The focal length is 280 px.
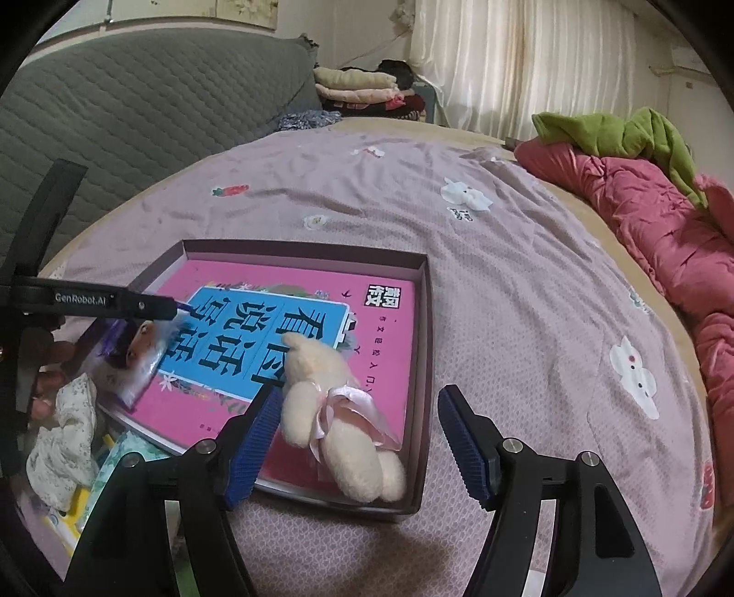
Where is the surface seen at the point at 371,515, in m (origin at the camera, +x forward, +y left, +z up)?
(0.121, -0.005, -0.104)

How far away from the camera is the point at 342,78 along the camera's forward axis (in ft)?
4.150

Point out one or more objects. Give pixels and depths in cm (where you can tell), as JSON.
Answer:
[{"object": "green cloth", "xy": [620, 133]}, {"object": "floral cloth", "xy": [64, 427]}, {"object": "grey headboard", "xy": [138, 115]}, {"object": "pale green pack", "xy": [141, 443]}, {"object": "cream plush bear", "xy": [330, 391], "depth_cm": 12.4}, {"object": "mauve patterned bedsheet", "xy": [528, 299], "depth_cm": 25.1}]

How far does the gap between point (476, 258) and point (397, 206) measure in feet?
0.509

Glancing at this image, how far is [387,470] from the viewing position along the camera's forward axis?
110mm

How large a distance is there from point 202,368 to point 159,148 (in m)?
0.776

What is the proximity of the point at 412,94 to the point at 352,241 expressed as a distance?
2235 mm

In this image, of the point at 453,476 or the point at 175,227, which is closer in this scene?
the point at 453,476

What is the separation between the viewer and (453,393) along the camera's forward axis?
0.105m

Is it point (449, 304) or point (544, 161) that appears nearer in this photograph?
point (449, 304)

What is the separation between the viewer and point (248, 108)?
0.846 m

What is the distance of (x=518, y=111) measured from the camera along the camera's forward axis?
168.7cm

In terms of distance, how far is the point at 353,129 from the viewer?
1.000 meters

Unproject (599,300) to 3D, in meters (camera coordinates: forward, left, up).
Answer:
(0.260, -0.294, 0.018)

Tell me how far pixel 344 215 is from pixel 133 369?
31.2 centimetres

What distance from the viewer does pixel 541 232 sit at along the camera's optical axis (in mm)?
371

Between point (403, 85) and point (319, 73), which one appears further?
point (403, 85)

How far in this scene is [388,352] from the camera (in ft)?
0.687
